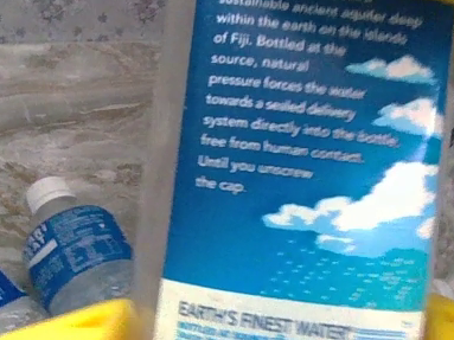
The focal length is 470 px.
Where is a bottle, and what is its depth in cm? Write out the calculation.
Location: (78, 254)
Opposite edges: (24, 253), (118, 228)
Apparent size = sqrt((118 - 24)^2 + (253 - 228)^2) = 97 px
True size ≈ 5.9 cm
Distance = focal length * true size / apparent size = 470 * 5.9 / 97 = 28.6 cm
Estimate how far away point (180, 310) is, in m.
0.069
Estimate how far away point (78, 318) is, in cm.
8.0
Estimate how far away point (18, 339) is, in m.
0.072
